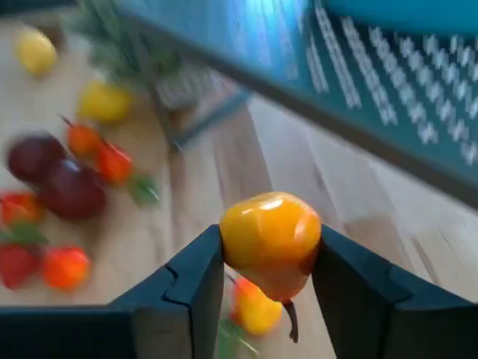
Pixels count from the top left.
how wide the small orange-yellow fruit at [270, 236] is?
(a) 1.3 cm
(b) 0.3 cm
(c) 2.9 cm
(d) 0.6 cm
-> c
